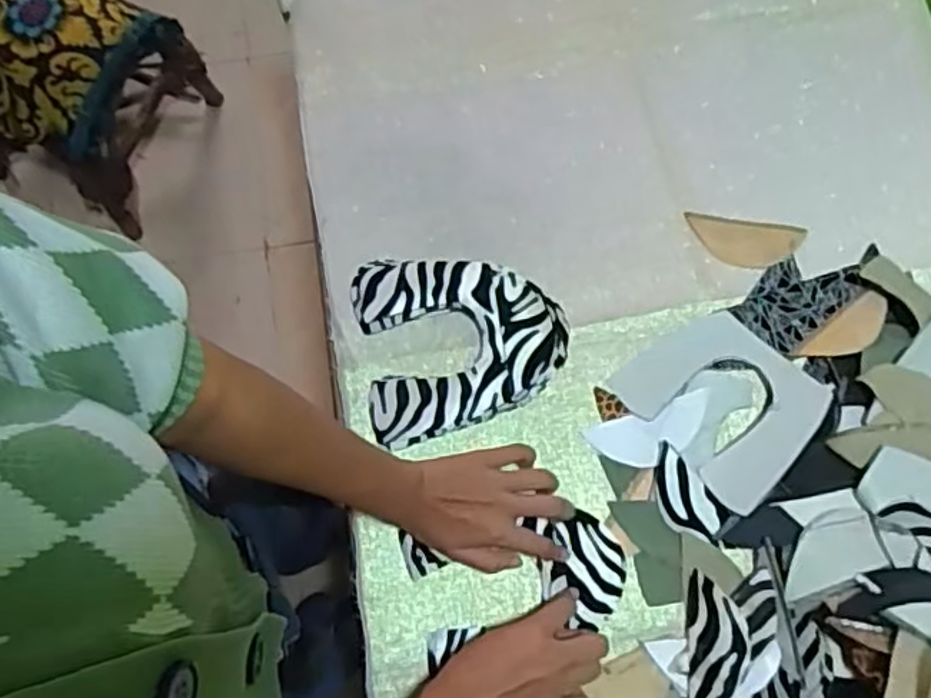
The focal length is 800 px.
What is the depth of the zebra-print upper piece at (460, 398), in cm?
68.3
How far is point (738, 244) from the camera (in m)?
0.708
